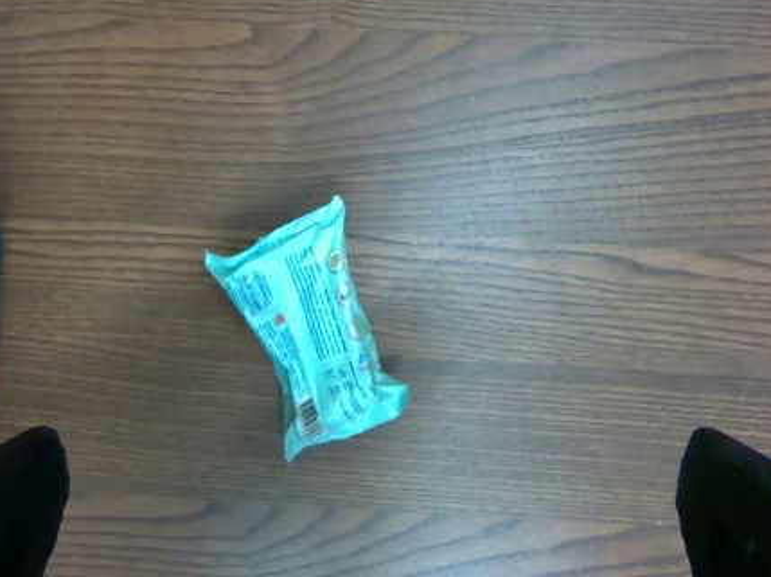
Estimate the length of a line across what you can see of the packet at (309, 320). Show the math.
Real size ≈ 11.9 cm
Edge pixels: (273, 232), (357, 434)
Apparent size = √((357 - 273)² + (434 - 232)²) = 219 px
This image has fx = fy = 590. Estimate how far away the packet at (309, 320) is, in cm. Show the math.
Distance = focal length × real size / apparent size = 590 × 11.9 / 219 = 32.1 cm
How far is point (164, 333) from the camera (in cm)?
34.6
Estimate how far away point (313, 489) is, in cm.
34.5
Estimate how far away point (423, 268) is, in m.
0.344
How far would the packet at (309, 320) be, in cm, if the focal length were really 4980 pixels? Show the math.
Distance = focal length × real size / apparent size = 4980 × 11.9 / 219 = 270.6 cm
